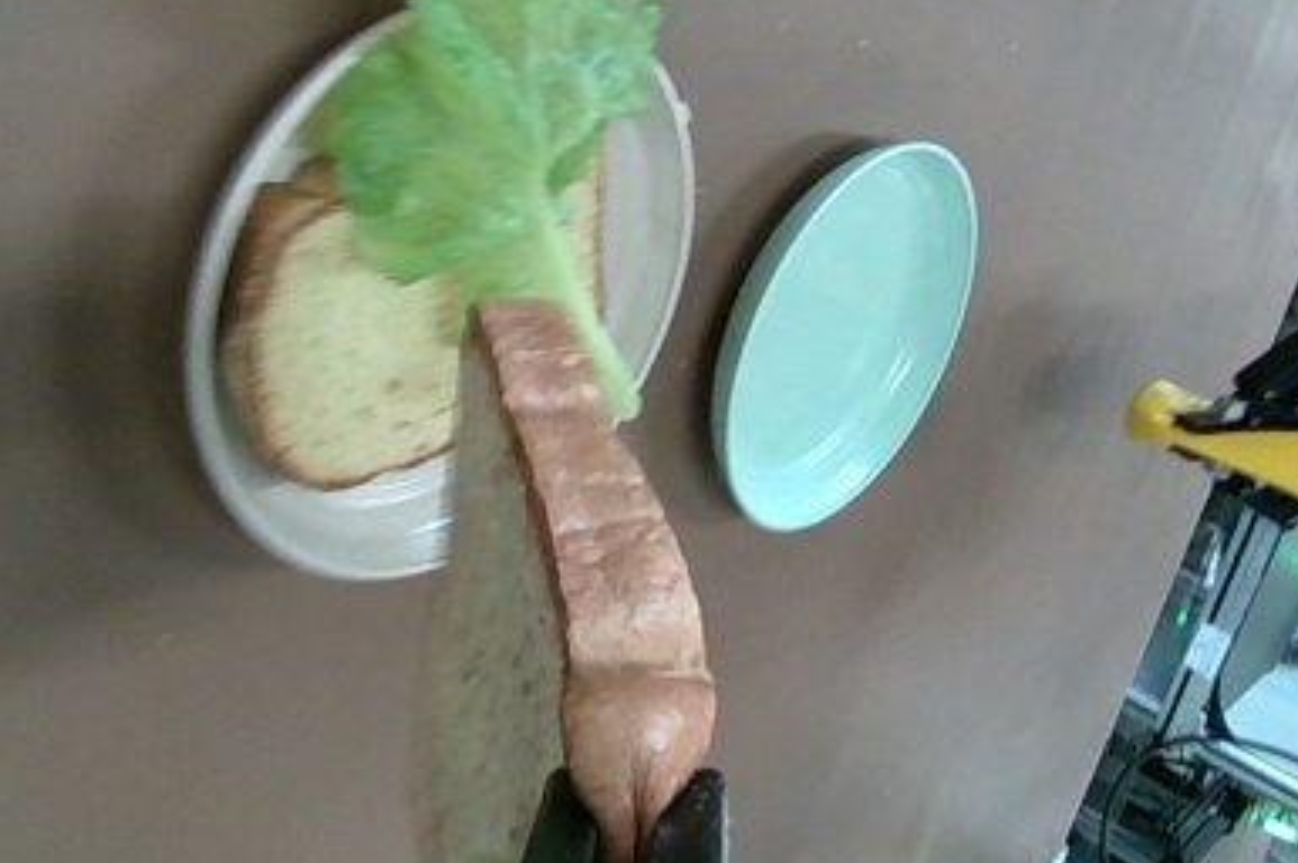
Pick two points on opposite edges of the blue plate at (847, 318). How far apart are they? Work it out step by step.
Actual span ≈ 19.4 cm
Opposite edges: (749, 515), (933, 147)
Span in the image = sqrt((933 - 749)^2 + (515 - 147)^2) = 411 px
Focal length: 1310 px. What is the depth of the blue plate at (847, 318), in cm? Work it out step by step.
Depth = focal length * actual span / span in the image = 1310 * 19.4 / 411 = 61.8 cm
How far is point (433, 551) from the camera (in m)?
0.451
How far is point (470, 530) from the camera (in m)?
0.201
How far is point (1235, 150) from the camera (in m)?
1.068
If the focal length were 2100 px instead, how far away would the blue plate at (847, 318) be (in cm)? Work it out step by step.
Depth = focal length * actual span / span in the image = 2100 * 19.4 / 411 = 99.1 cm
